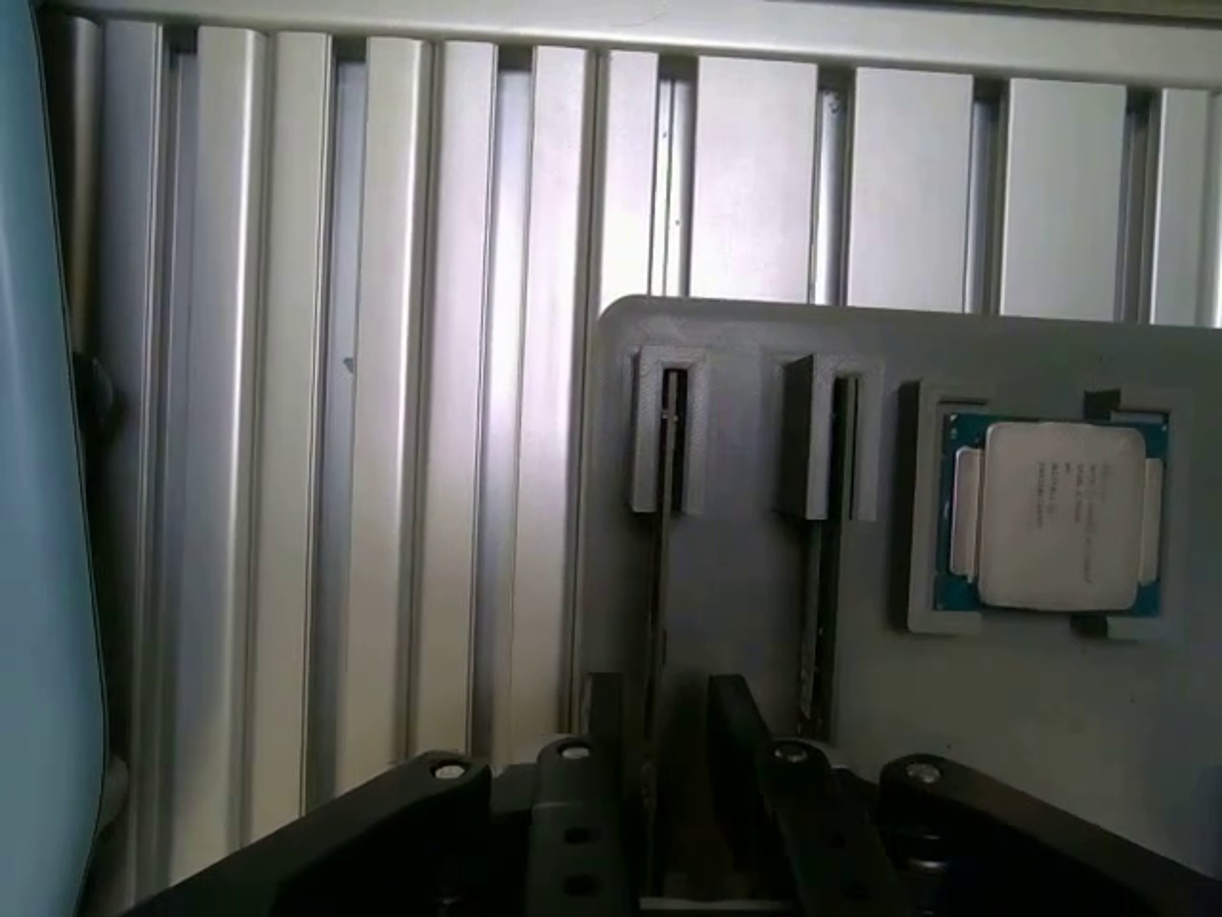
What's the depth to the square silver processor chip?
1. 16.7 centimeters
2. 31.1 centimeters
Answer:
1. 16.7 centimeters
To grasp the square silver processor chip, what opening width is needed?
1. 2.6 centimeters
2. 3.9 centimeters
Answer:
2. 3.9 centimeters
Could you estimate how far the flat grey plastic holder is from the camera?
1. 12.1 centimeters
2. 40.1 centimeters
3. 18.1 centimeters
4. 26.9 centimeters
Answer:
3. 18.1 centimeters
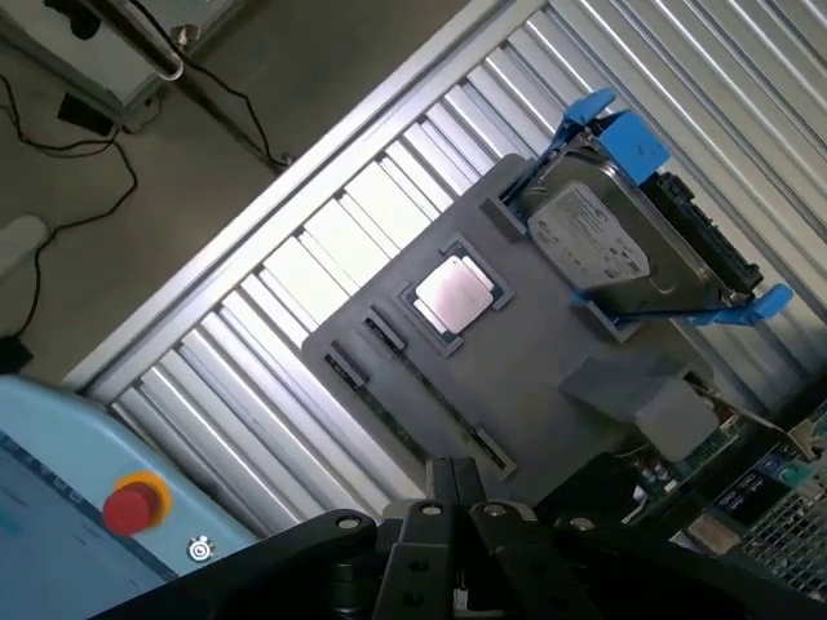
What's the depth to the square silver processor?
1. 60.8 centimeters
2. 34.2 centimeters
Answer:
2. 34.2 centimeters
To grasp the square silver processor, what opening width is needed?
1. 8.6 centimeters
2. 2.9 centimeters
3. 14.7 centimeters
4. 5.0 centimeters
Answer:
4. 5.0 centimeters
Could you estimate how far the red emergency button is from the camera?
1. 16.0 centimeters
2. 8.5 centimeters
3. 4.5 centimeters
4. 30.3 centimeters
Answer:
4. 30.3 centimeters
